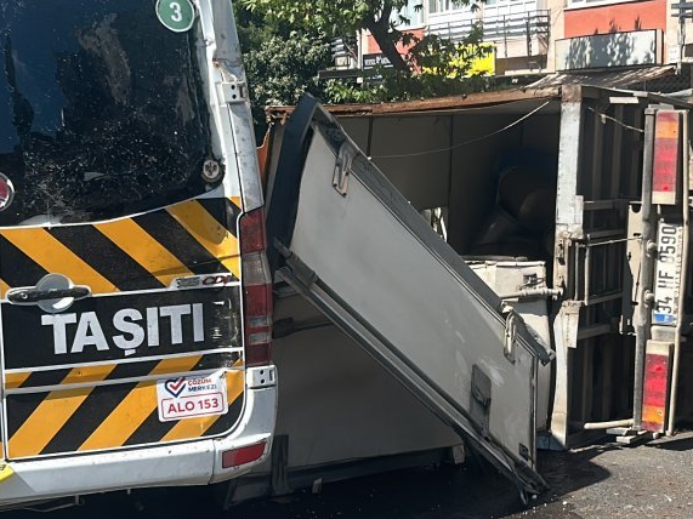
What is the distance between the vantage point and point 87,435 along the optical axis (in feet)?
16.6

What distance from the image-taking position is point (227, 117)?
5.17m

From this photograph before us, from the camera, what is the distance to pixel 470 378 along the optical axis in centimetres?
617

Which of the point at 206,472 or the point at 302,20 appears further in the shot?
the point at 302,20

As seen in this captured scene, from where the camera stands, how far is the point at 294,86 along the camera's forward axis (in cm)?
3090

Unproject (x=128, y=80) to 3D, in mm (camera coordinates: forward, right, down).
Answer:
(5105, -817, -672)

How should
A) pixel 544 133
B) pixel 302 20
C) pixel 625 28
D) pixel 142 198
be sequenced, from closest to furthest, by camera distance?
pixel 142 198 → pixel 544 133 → pixel 302 20 → pixel 625 28

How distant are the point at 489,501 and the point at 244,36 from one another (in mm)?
29374

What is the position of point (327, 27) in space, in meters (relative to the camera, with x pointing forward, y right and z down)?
(21.97, -0.31, -3.79)

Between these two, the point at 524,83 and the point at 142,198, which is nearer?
the point at 142,198

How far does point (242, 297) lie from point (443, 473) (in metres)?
2.32

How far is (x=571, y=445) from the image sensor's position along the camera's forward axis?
7429 mm

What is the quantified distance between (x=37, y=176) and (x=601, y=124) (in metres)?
3.57

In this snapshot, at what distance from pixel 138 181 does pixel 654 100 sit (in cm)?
354

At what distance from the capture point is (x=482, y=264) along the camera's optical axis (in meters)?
7.33

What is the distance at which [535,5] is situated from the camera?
32392 mm

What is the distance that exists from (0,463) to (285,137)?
67.1 inches

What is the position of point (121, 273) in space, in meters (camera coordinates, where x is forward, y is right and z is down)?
(5.02, -0.83, 0.05)

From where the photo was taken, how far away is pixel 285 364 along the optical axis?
6.13 meters

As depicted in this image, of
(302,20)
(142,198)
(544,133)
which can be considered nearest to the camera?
(142,198)

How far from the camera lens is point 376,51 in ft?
135

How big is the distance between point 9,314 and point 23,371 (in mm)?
218
